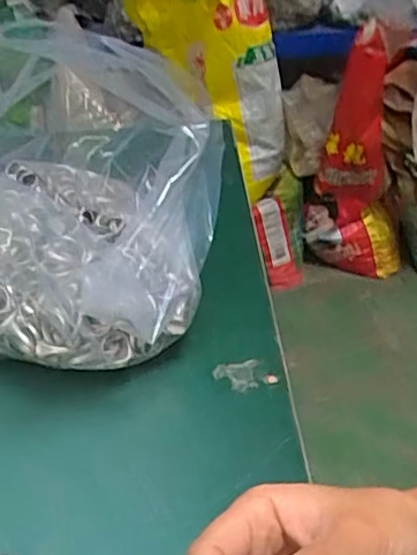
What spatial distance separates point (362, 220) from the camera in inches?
74.82

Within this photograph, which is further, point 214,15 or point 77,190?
point 214,15

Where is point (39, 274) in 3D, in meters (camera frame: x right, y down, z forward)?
(-0.118, -0.001, 0.459)

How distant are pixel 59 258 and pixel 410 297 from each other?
155.1 cm

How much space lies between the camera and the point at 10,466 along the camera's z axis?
0.408m

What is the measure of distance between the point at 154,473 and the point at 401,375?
1323 mm

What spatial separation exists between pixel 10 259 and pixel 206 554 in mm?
311

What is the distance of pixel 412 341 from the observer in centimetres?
172.1

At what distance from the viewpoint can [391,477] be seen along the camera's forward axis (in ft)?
4.665

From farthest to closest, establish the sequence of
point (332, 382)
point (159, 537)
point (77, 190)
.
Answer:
point (332, 382)
point (77, 190)
point (159, 537)

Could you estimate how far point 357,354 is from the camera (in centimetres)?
166.4

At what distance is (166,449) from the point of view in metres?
0.432

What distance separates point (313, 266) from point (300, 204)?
0.182 m

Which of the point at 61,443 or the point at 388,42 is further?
the point at 388,42

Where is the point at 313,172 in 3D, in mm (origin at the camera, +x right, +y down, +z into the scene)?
(298, -292, 1930)

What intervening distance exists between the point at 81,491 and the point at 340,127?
4.711ft

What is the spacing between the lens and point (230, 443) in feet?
1.444

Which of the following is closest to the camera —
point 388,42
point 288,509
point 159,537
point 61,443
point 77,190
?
point 288,509

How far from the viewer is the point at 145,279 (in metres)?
0.471

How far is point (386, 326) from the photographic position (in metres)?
1.751

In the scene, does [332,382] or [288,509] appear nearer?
[288,509]

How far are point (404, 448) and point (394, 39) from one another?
1.026 metres

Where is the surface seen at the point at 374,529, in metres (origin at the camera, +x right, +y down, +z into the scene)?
(0.060, 0.091, 0.228)
